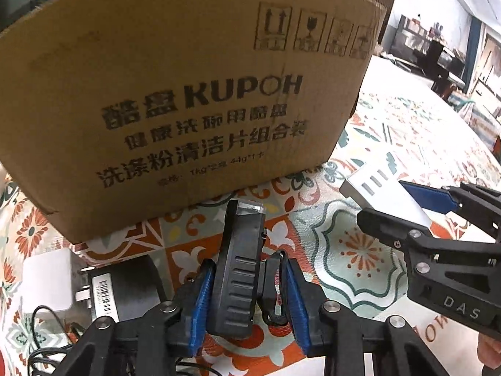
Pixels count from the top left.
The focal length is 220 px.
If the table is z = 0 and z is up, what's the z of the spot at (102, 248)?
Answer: 0.0 inches
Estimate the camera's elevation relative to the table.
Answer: 5.5 inches
